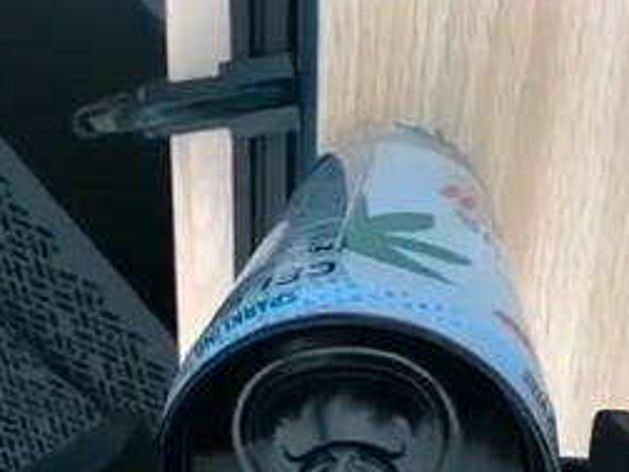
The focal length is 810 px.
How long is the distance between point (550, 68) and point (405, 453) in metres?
0.15

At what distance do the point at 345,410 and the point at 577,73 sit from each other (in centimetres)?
15.7

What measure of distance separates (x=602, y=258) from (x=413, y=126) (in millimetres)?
67

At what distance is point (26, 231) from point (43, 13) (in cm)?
26.4

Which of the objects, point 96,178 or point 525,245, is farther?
point 96,178

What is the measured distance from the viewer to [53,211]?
618 millimetres

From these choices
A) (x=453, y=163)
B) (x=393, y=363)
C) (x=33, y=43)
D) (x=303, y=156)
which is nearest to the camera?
(x=393, y=363)

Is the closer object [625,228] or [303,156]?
[625,228]

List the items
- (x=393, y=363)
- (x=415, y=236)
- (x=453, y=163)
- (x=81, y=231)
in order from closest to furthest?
(x=393, y=363) → (x=415, y=236) → (x=453, y=163) → (x=81, y=231)

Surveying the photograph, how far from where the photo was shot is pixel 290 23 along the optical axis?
0.842 feet

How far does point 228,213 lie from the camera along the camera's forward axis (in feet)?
0.93

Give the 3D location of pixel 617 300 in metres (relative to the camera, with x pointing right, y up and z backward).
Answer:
(0.089, -0.019, -0.237)

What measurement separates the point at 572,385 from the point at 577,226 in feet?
0.16

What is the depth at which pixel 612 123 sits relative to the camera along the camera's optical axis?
226 mm

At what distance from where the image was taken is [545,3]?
0.22 m

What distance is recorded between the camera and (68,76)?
751 millimetres

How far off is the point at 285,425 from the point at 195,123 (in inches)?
7.07

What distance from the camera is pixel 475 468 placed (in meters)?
0.10

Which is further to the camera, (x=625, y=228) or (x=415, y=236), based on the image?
(x=625, y=228)

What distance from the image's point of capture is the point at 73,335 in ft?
2.12

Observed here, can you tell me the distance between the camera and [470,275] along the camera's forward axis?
0.385 ft

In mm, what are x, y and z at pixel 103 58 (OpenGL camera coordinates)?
(-214, 177, -831)

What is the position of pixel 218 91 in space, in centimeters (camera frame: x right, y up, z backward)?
(-3.1, 4.5, -26.2)
